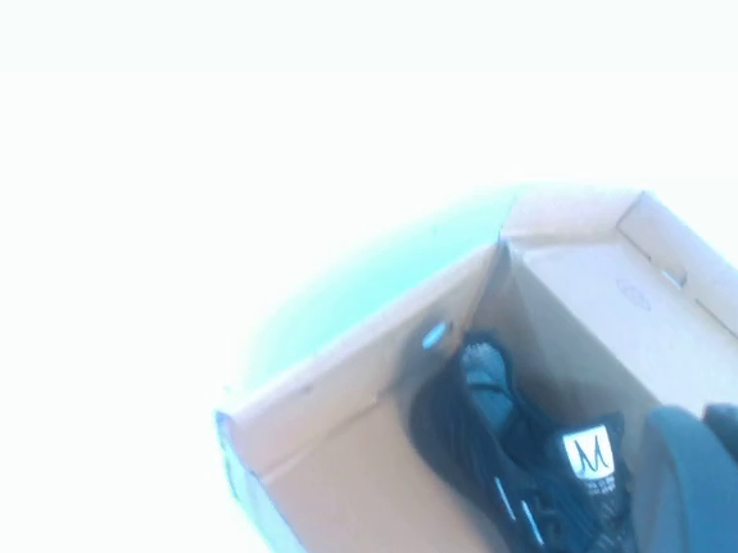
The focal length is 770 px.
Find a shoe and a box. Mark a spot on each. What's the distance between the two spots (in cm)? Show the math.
Shoe: pixel (548, 481), depth ≈ 46.7 cm
Box: pixel (617, 311), depth ≈ 51.3 cm
Offset in the image plane ≈ 11.7 cm
Depth offset = 51.3 - 46.7 = 4.6 cm
Straight-line distance = √(offset in the image plane² + depth offset²) = √(11.7² + 4.6²) = 12.6 cm
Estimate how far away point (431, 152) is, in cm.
71.2
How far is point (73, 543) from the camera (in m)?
0.496
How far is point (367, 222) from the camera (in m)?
0.660
